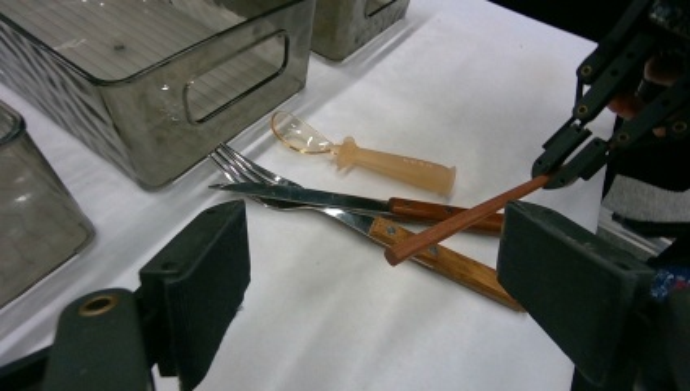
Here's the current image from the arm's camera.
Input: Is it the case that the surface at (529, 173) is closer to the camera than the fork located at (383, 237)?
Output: Nope.
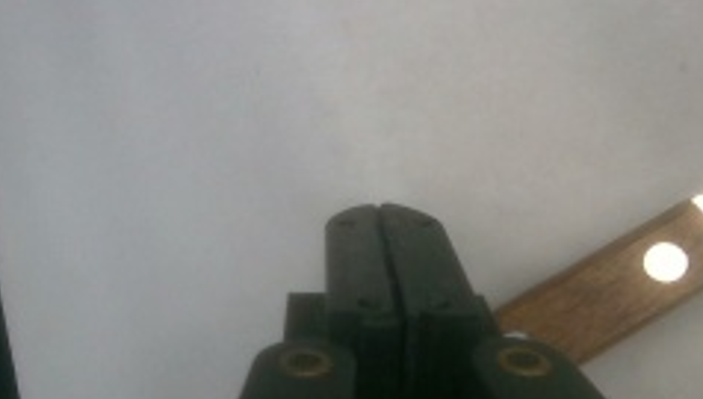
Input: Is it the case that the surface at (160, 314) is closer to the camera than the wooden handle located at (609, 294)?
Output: Nope.
